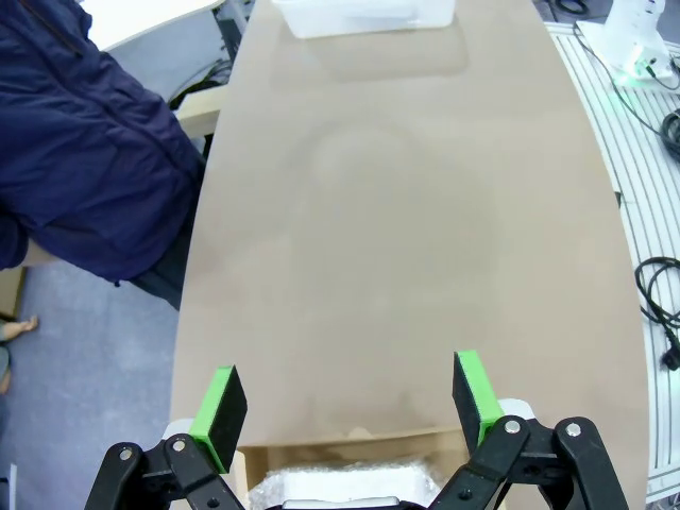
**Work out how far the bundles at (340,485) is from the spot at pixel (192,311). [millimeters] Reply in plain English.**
About 293 mm apart.

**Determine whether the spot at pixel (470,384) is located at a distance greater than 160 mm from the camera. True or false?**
false

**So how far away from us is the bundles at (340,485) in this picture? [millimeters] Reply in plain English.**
The bundles at (340,485) sits about 312 mm away.

